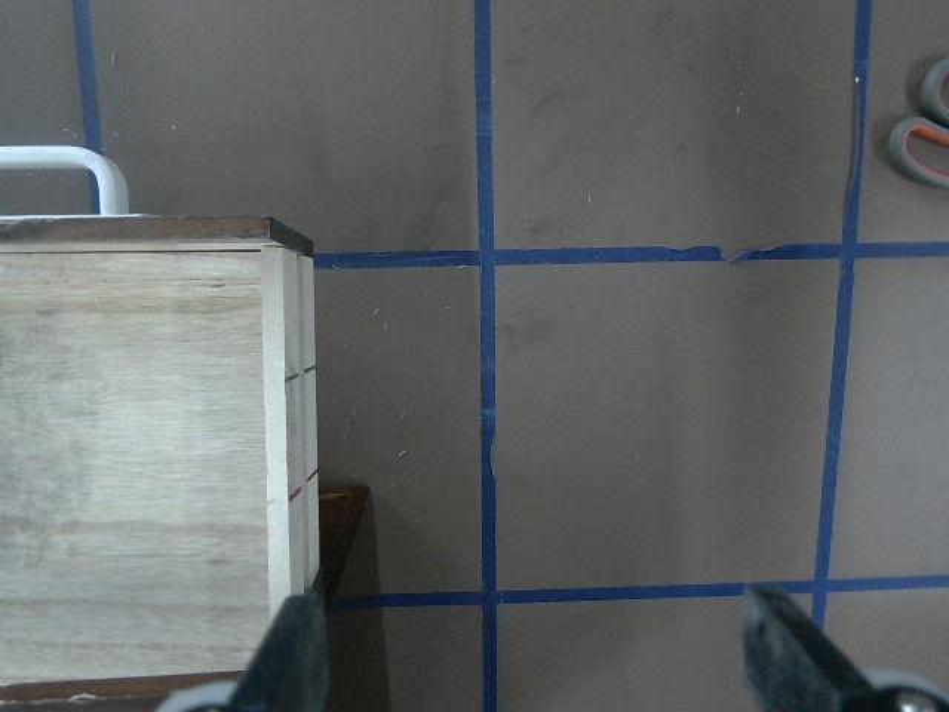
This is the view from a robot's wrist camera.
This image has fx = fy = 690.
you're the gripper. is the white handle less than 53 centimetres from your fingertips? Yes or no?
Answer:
Yes
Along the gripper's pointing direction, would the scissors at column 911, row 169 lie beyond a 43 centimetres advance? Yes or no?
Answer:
No
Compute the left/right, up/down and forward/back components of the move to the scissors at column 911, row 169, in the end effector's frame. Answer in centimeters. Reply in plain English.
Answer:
The gripper should go 26.5 centimetres to the right, 14.9 centimetres up and 30.2 centimetres forward.
